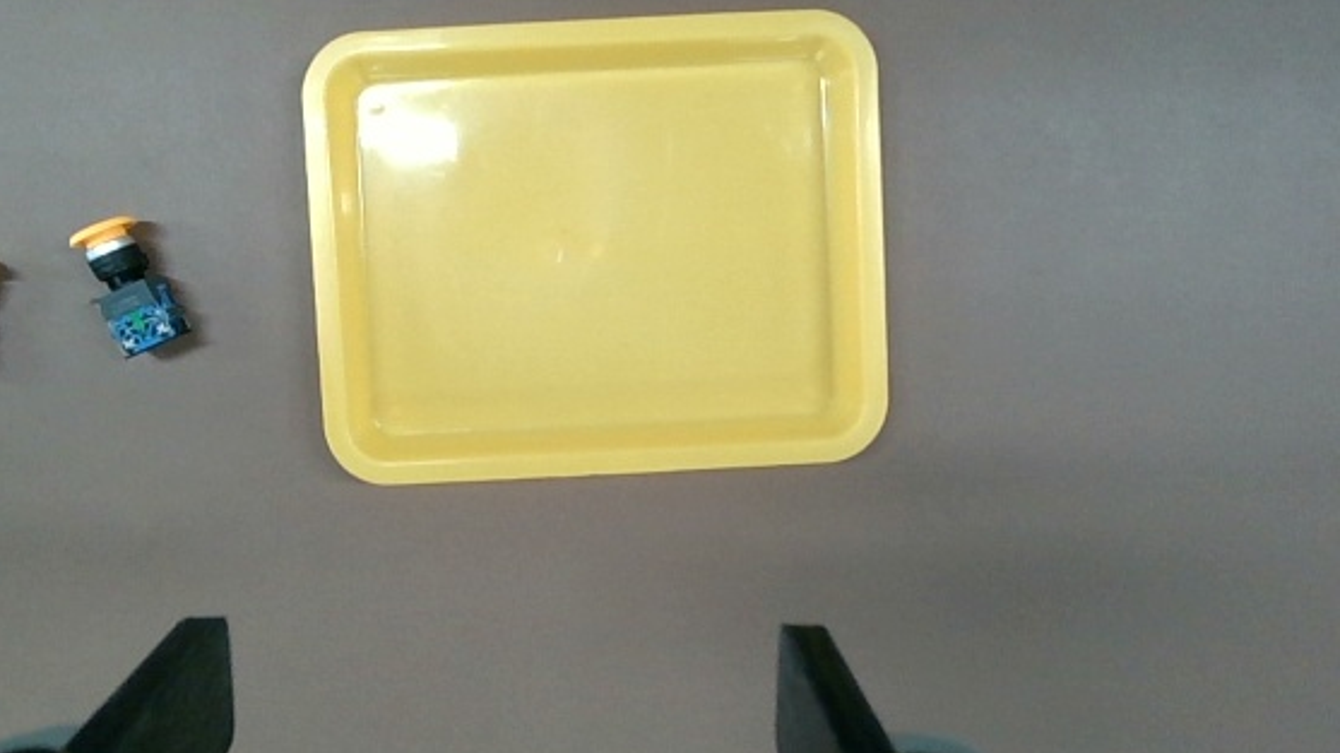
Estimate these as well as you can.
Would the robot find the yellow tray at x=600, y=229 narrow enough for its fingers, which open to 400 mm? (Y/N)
Y
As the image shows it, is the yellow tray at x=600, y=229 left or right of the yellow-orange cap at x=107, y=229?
right
